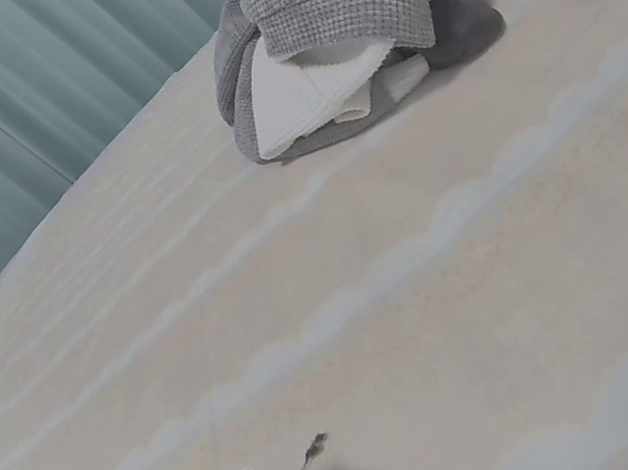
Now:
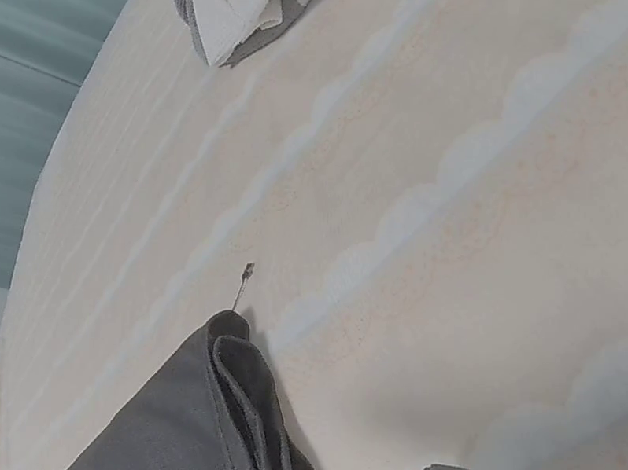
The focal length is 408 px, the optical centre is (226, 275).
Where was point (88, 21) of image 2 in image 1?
[96, 121]
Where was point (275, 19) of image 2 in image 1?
[361, 110]
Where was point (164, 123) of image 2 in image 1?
[175, 221]
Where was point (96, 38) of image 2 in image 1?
[101, 139]
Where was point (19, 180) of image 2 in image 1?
out of view
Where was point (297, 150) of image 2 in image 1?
[408, 270]
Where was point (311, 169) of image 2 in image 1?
[441, 299]
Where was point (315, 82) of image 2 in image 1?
[430, 184]
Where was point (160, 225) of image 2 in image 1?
[154, 344]
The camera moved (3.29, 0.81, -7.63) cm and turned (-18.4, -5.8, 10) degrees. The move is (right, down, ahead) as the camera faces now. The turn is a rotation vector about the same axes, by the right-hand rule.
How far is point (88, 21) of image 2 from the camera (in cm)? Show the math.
In image 1: (96, 121)
Lens distortion: too large to triangulate
Depth ~ 129.2 cm
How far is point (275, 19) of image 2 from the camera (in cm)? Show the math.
In image 1: (361, 110)
Lens distortion: too large to triangulate
Depth ~ 21.4 cm
